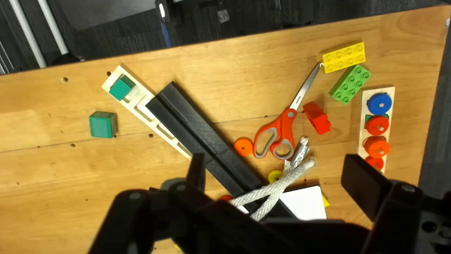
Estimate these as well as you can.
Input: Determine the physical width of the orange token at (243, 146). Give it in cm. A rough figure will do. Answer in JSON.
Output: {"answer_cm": 3}
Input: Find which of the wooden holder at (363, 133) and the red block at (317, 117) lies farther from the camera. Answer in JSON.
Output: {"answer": "wooden holder"}
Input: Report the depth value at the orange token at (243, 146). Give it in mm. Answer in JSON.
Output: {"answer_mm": 492}
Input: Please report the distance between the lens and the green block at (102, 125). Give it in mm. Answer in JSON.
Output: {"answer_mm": 457}
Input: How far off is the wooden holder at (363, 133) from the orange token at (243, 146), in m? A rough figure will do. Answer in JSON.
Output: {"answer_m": 0.22}
